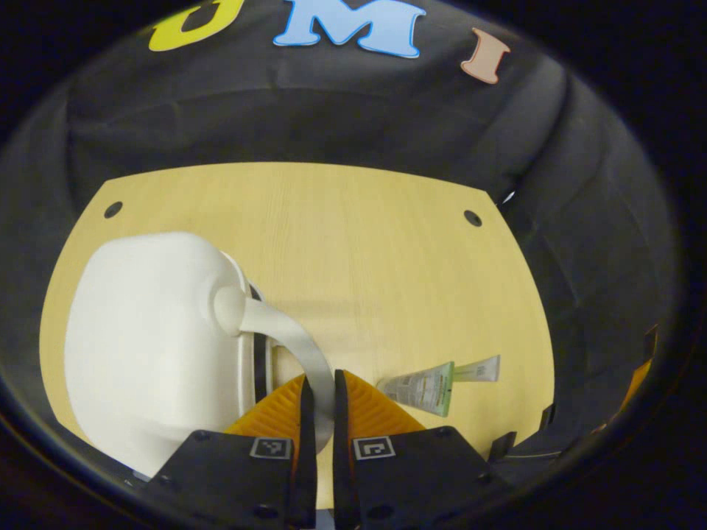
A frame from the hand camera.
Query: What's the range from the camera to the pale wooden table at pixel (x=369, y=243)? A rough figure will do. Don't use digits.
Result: forty-nine centimetres
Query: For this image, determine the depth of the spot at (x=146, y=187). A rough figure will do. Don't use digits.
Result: forty-one centimetres
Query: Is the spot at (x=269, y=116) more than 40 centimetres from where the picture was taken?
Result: yes
